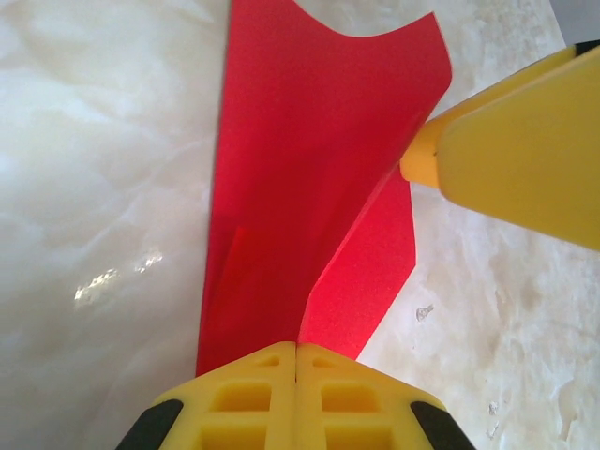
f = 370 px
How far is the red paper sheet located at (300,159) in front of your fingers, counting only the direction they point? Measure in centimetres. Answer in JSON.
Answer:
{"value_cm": 6.1}
